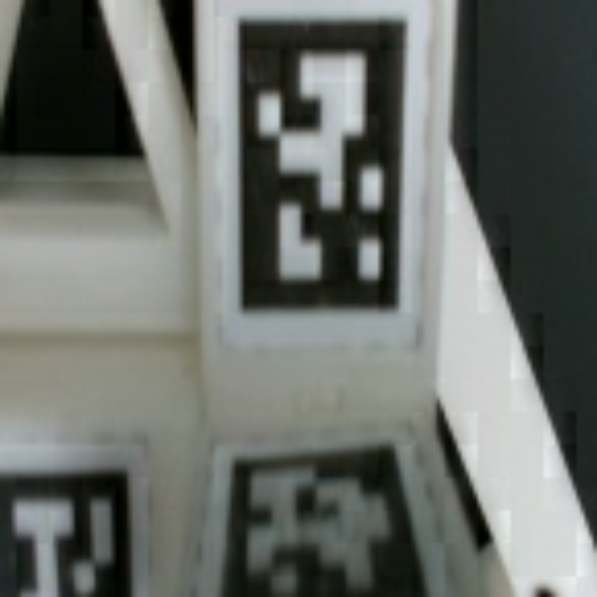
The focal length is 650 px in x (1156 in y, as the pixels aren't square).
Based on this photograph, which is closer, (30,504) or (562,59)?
(30,504)

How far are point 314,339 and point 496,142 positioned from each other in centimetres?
10.9

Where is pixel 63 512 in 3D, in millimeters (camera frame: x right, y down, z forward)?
(-29, 15, 81)

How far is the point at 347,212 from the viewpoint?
0.083 m

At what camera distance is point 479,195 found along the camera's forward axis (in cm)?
17.8

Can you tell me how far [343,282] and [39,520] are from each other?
0.137 feet

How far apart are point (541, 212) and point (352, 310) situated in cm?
11.4

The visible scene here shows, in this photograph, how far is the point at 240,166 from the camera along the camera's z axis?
0.081 m

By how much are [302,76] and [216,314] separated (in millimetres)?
20

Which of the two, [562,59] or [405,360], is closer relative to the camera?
[405,360]

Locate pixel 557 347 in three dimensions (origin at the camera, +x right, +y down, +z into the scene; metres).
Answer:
(0.074, 0.008, 0.187)

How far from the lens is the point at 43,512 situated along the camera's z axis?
0.264 ft

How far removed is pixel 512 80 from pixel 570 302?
40 millimetres

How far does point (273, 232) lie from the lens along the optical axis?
0.083 m

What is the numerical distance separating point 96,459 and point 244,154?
0.028 m

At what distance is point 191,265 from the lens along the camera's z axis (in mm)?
88

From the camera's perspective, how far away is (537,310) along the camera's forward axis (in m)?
0.185

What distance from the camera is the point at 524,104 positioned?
0.573 ft

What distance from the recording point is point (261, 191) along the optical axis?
8.2 centimetres

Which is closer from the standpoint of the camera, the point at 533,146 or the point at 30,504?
the point at 30,504

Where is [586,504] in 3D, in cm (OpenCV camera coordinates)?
(8.6, 3.5, 19.6)
